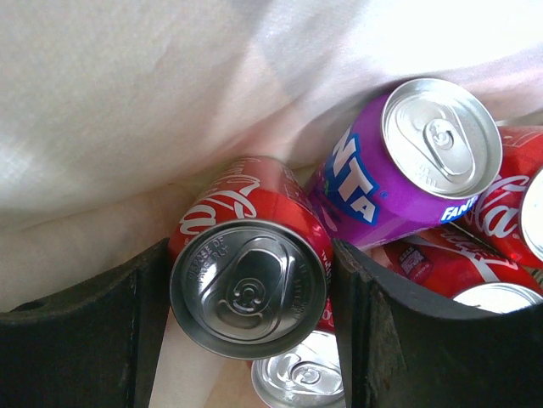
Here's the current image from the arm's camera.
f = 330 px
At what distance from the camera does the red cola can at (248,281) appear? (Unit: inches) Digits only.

4.3

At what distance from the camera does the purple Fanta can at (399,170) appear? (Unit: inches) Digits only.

5.2

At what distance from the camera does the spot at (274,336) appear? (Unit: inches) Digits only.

4.5

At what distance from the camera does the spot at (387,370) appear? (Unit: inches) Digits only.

3.1

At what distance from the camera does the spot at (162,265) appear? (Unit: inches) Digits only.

4.7

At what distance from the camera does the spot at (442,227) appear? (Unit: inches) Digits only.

7.6

